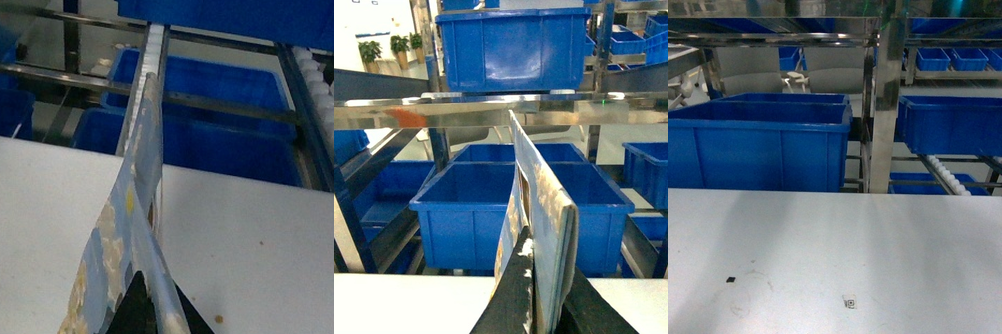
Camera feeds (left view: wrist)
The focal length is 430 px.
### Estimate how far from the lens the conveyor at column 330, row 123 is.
roughly 21.4 in

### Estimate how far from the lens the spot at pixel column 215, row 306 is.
roughly 10.4 in

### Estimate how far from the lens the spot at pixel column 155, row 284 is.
roughly 3.4 in

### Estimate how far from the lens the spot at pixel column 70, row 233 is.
roughly 10.9 in

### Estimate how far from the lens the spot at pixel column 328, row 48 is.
roughly 28.6 in

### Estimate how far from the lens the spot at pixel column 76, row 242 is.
roughly 10.8 in

